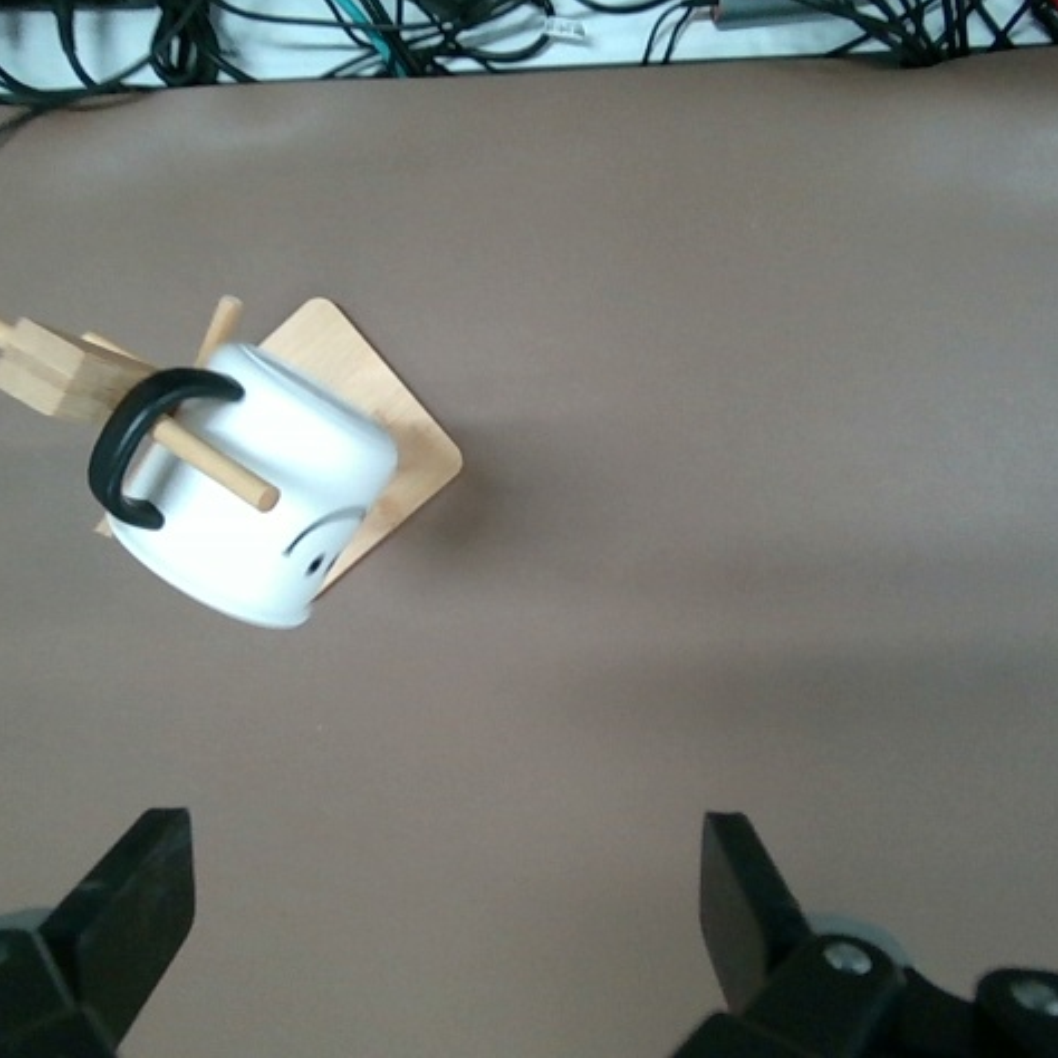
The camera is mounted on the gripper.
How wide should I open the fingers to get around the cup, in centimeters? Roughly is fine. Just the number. 11
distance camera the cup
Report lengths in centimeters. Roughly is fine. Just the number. 34
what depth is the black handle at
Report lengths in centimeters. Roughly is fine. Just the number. 30
